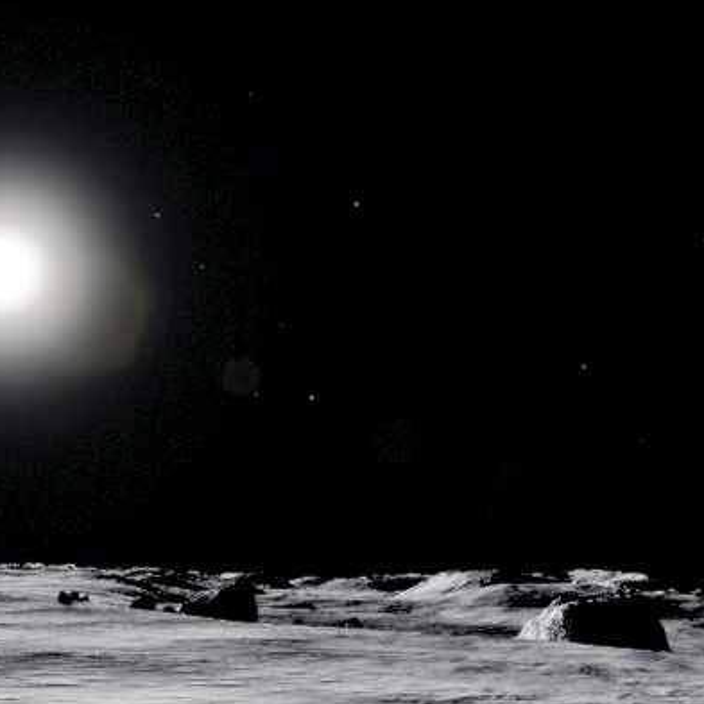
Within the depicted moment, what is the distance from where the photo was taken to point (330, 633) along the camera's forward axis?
52773mm

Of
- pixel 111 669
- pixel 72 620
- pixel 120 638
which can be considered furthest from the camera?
pixel 72 620

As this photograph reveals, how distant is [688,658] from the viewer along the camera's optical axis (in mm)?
44117

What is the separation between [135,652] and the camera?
31445 millimetres

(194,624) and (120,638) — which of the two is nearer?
(120,638)

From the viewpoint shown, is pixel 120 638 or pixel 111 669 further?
pixel 120 638

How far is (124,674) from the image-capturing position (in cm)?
2394

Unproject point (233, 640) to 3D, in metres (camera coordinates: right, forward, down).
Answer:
(-9.41, 42.04, 23.03)

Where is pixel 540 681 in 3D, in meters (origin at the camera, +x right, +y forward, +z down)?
(9.63, 29.05, 17.50)

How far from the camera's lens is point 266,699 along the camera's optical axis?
763 inches

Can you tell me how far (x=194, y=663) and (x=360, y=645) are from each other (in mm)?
18626

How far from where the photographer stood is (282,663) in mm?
30628

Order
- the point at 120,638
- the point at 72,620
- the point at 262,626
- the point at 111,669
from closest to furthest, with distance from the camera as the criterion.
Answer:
the point at 111,669, the point at 120,638, the point at 72,620, the point at 262,626

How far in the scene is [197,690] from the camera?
20.7m

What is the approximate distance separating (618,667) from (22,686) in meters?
35.8

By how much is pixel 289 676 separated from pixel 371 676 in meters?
4.38

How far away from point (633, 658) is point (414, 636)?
18.7 m

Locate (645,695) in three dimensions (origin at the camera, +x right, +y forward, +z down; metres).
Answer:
(13.17, 25.67, 15.92)

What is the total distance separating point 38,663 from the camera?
25.5 metres

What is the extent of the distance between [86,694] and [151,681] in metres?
4.16

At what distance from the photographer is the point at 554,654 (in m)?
43.0

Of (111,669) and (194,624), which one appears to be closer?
(111,669)

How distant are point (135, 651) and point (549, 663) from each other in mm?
27122
